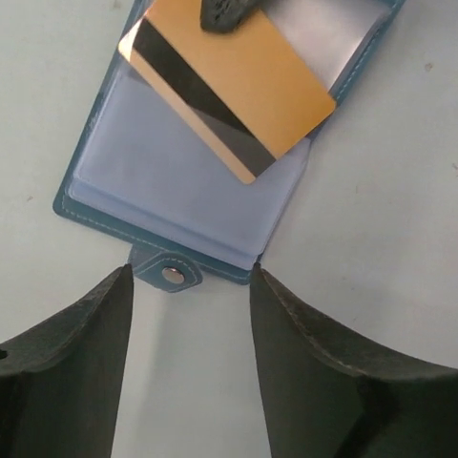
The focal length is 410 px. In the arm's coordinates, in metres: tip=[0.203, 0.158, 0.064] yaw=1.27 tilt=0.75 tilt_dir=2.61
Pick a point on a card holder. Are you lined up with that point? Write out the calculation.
Card holder: at (150, 188)
Spot straight below the gripper: (171, 250)
Error right in the picture ≈ -0.009 m
Error up in the picture ≈ 0.029 m
Picture right, in the arm's axes = (cos(yaw), sin(yaw)) = (cos(1.27), sin(1.27)) = (0.296, 0.955)
Picture up, in the arm's axes = (-sin(yaw), cos(yaw)) = (-0.955, 0.296)
Move = error right · picture right + error up · picture up = -0.009 · (0.296, 0.955) + 0.029 · (-0.955, 0.296) = (-0.030, 0.000) m
Target = tip + move = (0.203, 0.158) + (-0.030, 0.000) = (0.173, 0.158) m
Length of the move = √((-0.030)² + 0.000²) = 0.030 m
Lined up (within 0.02 m)? 0.030 ≥ 0.02, so no
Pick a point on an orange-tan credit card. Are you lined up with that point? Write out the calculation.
Orange-tan credit card: at (234, 80)
Spot straight below the gripper: (171, 250)
Error right in the picture ≈ 0.027 m
Error up in the picture ≈ 0.075 m
Picture right, in the arm's axes = (cos(yaw), sin(yaw)) = (cos(1.27), sin(1.27)) = (0.296, 0.955)
Picture up, in the arm's axes = (-sin(yaw), cos(yaw)) = (-0.955, 0.296)
Move = error right · picture right + error up · picture up = 0.027 · (0.296, 0.955) + 0.075 · (-0.955, 0.296) = (-0.064, 0.048) m
Target = tip + move = (0.203, 0.158) + (-0.064, 0.048) = (0.139, 0.206) m
Length of the move = √((-0.064)² + 0.048²) = 0.080 m
Lined up (within 0.02 m)? 0.080 ≥ 0.02, so no
